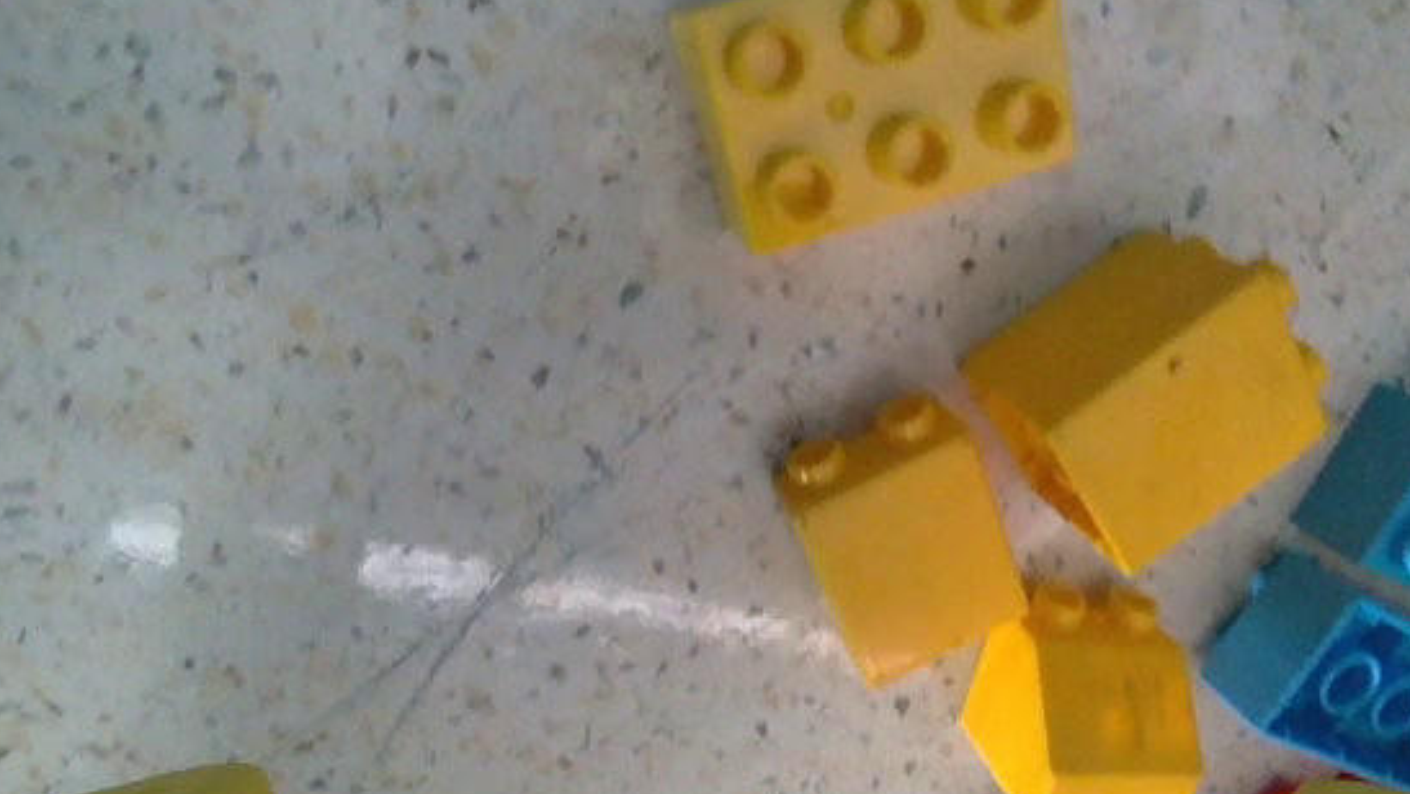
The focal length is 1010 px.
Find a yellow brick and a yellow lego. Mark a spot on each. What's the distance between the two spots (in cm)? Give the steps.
Yellow brick: at (893, 506), depth ≈ 15.8 cm
Yellow lego: at (1150, 395), depth ≈ 14.2 cm
Gap across the image ≈ 3.8 cm
Depth gap = 15.8 − 14.2 = 1.6 cm
Straight-line distance = √(gap across the image² + depth gap²) = √(3.8² + 1.6²) = 4.1 cm
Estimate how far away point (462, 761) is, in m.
0.177
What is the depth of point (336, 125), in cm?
13.3
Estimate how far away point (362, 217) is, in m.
0.138
